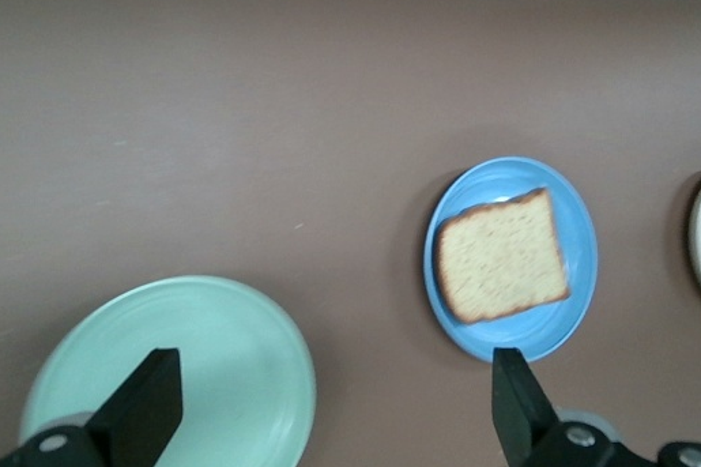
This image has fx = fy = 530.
[request] How far ahead of the fingertips is the mint-green plate at (x=245, y=357), measured along the gripper's pointing direction? [centimeters] Leave out the unit.
[reply] 26
[request] need to line the fingers up with the bread slice, which way, left or right?
[reply] right
[request] gripper to the mint-green plate at (x=245, y=357): go left or go right?
[reply] left
[request] How far to the left or right of where the gripper is pointing is the blue plate at (x=538, y=330)? [centimeters] Leave out the unit. Count left as positive.
[reply] -18
[request] How far does the TCP still need to travel forward to reach the level of the bread slice? [centimeters] Leave out the unit.
[reply] 34
[request] Quick check: fingertips to the blue plate at (x=538, y=330), along the approach axis, how far? [centimeters] Leave out the unit.
[reply] 36
